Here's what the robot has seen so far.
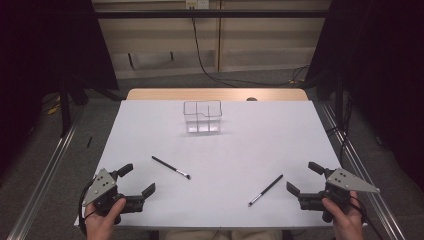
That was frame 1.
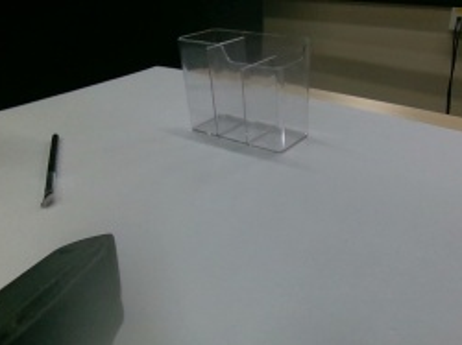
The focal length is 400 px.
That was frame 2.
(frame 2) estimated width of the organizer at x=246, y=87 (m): 0.130
